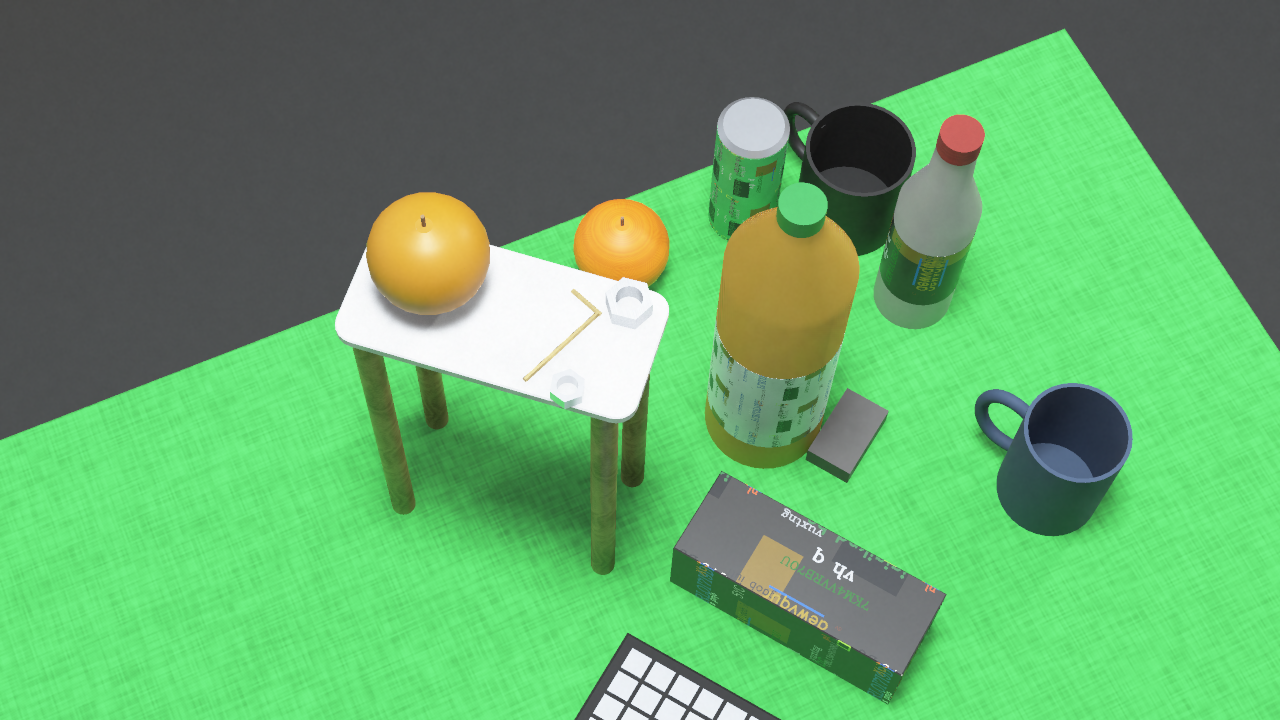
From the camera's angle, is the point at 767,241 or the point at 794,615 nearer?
the point at 767,241

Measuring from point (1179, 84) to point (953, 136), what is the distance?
114.0 cm

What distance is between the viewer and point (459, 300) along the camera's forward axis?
1.151 m

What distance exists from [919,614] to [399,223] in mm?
457

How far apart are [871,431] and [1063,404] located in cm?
14.1

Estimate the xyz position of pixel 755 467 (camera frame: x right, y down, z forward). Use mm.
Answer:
(85, 80, 1446)

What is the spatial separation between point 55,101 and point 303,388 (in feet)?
3.254

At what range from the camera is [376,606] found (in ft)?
4.574

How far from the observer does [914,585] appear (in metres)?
1.336

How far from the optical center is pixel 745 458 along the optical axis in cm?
143.6

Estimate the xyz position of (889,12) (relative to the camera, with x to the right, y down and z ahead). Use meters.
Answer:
(0.304, -0.423, 2.379)

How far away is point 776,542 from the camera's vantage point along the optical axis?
4.421 ft

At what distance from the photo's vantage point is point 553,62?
233.7 centimetres

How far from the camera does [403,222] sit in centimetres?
113.4

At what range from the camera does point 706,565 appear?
133.9 centimetres

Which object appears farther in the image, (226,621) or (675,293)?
(675,293)

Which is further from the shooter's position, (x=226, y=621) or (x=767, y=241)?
(x=226, y=621)
